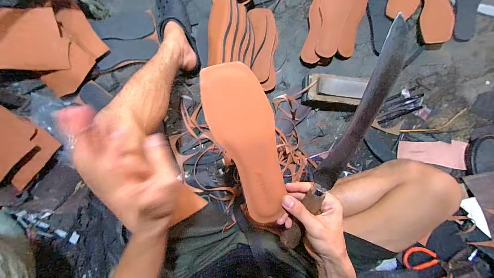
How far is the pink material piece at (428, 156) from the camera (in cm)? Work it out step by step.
Edges: (397, 148), (464, 156)
Physical size ≈ 21.1 cm
Apparent size = √((464 - 397)² + (156 - 148)²) = 67 px
Focal length ≈ 210 px
Depth = focal length × physical size / apparent size = 210 × 21.1 / 67 = 66.1 cm
